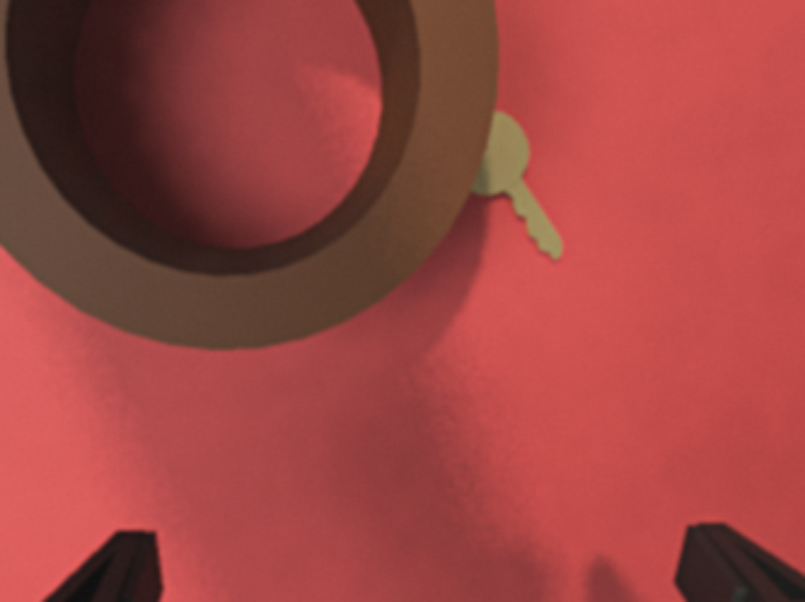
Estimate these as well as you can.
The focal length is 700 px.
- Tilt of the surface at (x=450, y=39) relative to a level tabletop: 0 deg
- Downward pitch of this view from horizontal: 74 deg
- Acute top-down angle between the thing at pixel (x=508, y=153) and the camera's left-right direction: 54 deg
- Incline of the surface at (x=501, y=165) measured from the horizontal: 0 deg
